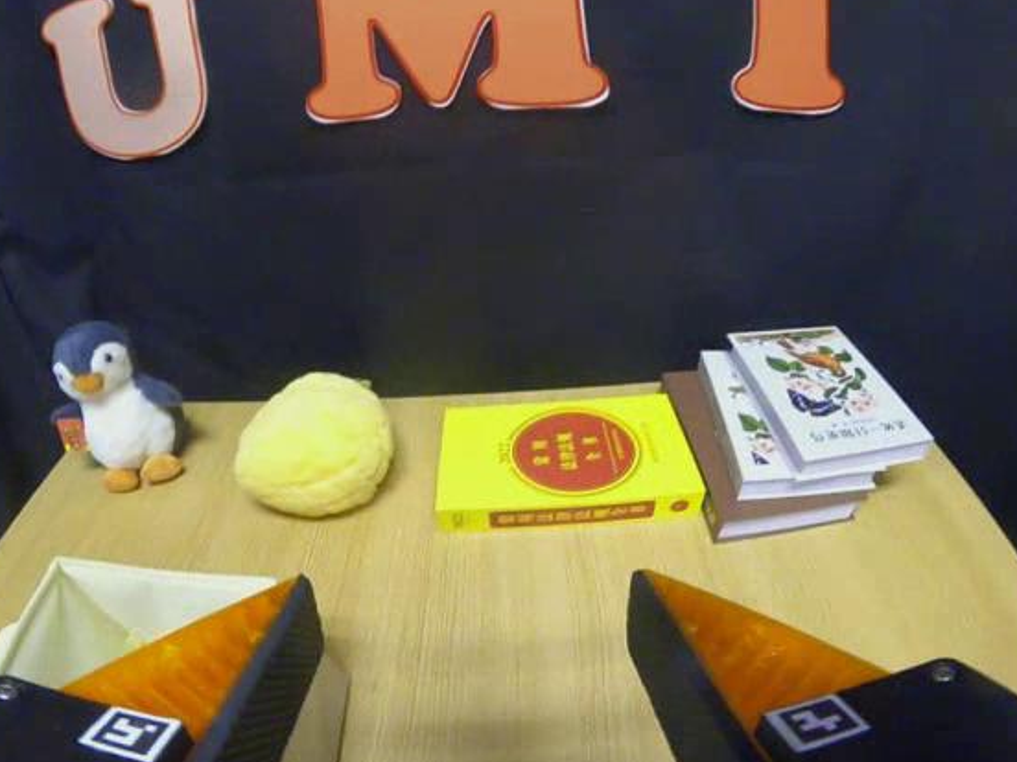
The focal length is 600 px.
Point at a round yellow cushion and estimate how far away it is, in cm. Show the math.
Position in the image: (312, 453)
Edges: (248, 425), (388, 465)
Apparent size = √((388 - 248)² + (465 - 425)²) = 146 px
Real size ≈ 15.2 cm
Depth = focal length × real size / apparent size = 600 × 15.2 / 146 = 62.5 cm
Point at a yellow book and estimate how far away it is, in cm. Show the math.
Position in the image: (549, 462)
Edges: (440, 471), (690, 453)
Apparent size = √((690 - 440)² + (471 - 453)²) = 251 px
Real size ≈ 27.0 cm
Depth = focal length × real size / apparent size = 600 × 27.0 / 251 = 64.5 cm
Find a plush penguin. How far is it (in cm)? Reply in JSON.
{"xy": [124, 413], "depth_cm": 64.1}
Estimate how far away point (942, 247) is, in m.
0.690
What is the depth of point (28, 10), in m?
0.651
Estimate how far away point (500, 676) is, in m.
0.428
